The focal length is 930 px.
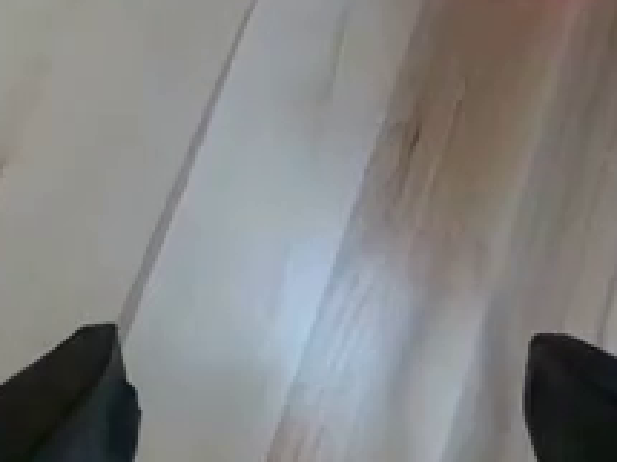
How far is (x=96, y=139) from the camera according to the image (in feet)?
0.772

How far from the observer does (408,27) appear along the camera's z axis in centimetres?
25.9

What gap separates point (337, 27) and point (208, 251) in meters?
0.071

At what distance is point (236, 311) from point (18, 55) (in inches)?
3.39

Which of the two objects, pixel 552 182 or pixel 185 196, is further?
pixel 552 182

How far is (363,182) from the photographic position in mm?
251

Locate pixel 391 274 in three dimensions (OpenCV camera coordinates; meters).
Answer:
(0.021, 0.011, 0.249)

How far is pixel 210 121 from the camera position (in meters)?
0.243

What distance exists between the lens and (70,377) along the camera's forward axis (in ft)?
0.294

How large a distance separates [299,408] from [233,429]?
0.70 inches

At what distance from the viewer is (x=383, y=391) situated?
24.5 centimetres

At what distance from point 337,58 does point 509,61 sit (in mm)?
50

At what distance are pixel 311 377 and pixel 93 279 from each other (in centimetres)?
6.1

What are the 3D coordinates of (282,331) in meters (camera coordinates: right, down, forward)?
(-0.007, 0.026, 0.240)

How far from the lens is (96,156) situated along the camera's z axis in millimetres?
235

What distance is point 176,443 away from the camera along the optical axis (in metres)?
0.231

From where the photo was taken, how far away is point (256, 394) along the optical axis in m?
0.237

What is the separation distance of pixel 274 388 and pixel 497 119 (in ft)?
0.318

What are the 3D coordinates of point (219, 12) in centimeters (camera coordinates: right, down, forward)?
(-2.4, -5.8, 24.7)
